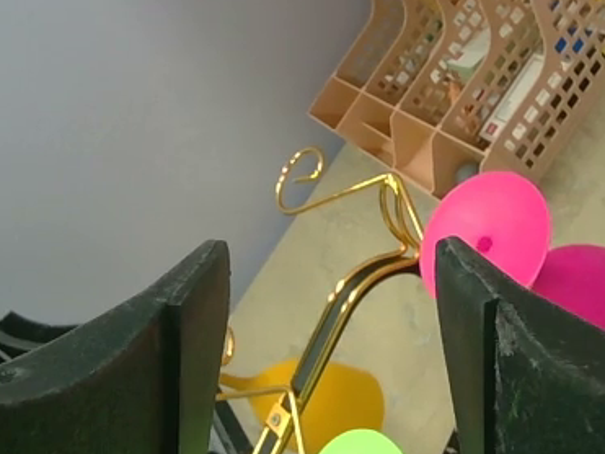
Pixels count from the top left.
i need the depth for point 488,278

Close to 0.112 meters.

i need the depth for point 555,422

Close to 0.069 meters.

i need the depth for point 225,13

Close to 0.827 meters.

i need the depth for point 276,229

Close to 0.997 meters.

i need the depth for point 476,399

Close to 0.108 meters.

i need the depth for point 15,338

Close to 0.602 meters.

